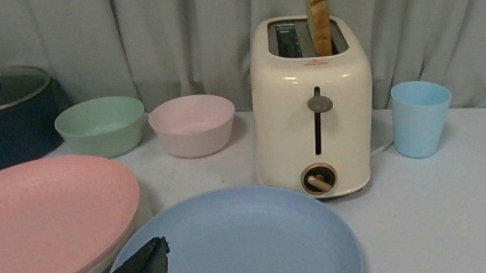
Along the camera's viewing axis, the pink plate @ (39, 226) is 49.1 cm out.
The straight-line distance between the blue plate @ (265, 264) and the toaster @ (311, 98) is 16.6 cm.
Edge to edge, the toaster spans 12.5 cm.
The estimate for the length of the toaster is 18.8 cm.
